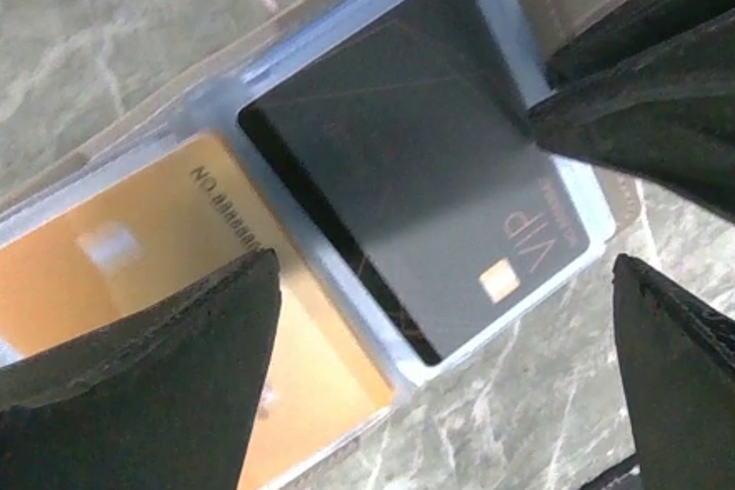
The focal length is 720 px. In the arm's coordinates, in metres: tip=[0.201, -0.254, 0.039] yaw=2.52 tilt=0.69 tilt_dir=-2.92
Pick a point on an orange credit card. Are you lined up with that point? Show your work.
Orange credit card: pixel (94, 265)
Where the gripper would land if lowered straight down: (406, 230)
Gap right in the image ~ -0.065 m
Gap up in the image ~ 0.003 m
Image right, in the arm's axes = (cos(yaw), sin(yaw)) = (cos(2.52), sin(2.52)) = (-0.813, 0.582)
Image up, in the arm's axes = (-sin(yaw), cos(yaw)) = (-0.582, -0.813)
Move = gap right * image right + gap up * image up = -0.065 * (-0.813, 0.582) + 0.003 * (-0.582, -0.813) = (0.051, -0.040) m
Goal = tip + move = (0.201, -0.254) + (0.051, -0.040) = (0.252, -0.294) m
Length of the move = sqrt(0.051**2 + (-0.040)**2) = 0.065 m
Lined up (within 0.02 m)? 0.065 >= 0.02, so no
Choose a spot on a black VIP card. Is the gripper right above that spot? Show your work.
Black VIP card: pixel (394, 140)
Where the gripper would land if lowered straight down: (406, 230)
Gap right in the image ~ -0.003 m
Gap up in the image ~ 0.023 m
Image right, in the arm's axes = (cos(yaw), sin(yaw)) = (cos(2.52), sin(2.52)) = (-0.813, 0.582)
Image up, in the arm's axes = (-sin(yaw), cos(yaw)) = (-0.582, -0.813)
Move = gap right * image right + gap up * image up = -0.003 * (-0.813, 0.582) + 0.023 * (-0.582, -0.813) = (-0.011, -0.020) m
Goal = tip + move = (0.201, -0.254) + (-0.011, -0.020) = (0.190, -0.274) m
Length of the move = sqrt((-0.011)**2 + (-0.020)**2) = 0.023 m
Lined up (within 0.02 m)? 0.023 >= 0.02, so no
